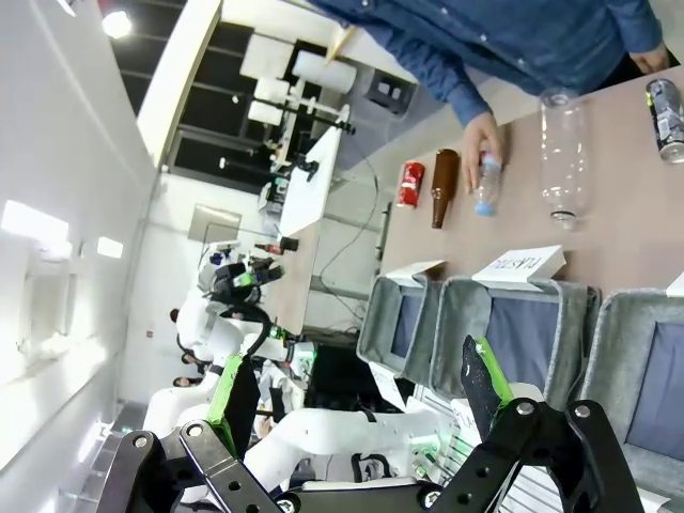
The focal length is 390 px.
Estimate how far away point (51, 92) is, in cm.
172.6
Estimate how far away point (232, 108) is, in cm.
551.1
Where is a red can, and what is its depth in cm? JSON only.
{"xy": [410, 183], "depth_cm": 104.6}
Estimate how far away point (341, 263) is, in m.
2.502
